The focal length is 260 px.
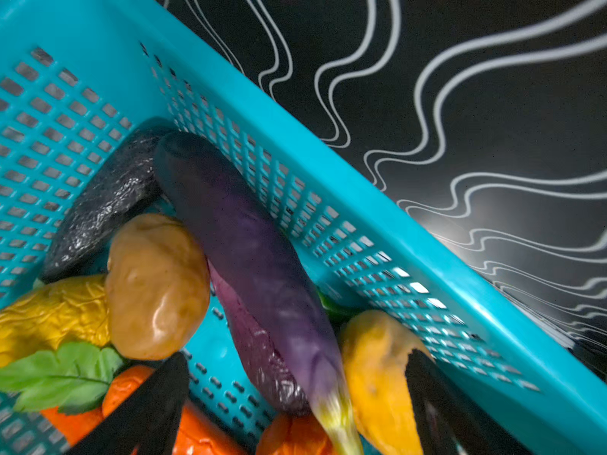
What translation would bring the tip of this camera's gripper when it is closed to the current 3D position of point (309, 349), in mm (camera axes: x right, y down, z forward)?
(6, 10, 36)

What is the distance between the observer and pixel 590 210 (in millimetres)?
98

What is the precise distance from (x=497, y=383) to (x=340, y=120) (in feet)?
0.51

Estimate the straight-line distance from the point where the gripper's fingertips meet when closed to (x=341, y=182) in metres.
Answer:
0.07

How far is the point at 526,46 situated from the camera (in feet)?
0.21

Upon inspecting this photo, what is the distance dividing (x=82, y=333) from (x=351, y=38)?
0.21m

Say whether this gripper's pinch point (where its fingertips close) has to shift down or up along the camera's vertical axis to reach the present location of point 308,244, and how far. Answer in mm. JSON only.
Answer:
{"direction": "up", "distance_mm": 37}

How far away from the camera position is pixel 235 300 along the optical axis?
16.2cm

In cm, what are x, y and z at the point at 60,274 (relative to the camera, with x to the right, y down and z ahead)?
(-16.9, 3.0, 17.4)

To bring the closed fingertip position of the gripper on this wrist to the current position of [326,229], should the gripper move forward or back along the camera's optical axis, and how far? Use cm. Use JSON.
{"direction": "forward", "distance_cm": 4.5}

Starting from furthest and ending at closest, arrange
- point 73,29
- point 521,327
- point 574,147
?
point 73,29
point 521,327
point 574,147

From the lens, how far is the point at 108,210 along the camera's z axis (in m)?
0.17

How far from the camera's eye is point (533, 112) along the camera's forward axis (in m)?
0.08

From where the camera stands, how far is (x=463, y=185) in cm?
12.7

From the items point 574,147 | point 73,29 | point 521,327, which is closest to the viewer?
point 574,147

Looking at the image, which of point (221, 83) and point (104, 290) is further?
point (104, 290)

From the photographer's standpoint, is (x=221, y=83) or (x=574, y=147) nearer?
(x=574, y=147)

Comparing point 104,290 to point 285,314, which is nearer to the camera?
point 285,314

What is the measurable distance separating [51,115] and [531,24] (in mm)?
215

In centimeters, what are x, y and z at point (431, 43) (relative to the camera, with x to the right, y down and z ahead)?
(3.9, -5.2, 7.7)

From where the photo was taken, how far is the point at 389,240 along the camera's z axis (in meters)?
0.10

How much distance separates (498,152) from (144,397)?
0.14 m

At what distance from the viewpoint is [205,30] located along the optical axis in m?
0.14

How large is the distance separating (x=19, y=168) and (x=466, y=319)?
24.6cm

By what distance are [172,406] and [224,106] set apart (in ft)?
0.36

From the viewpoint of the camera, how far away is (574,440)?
12.4 cm

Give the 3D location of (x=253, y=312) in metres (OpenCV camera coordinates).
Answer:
(-0.028, 0.044, 0.141)
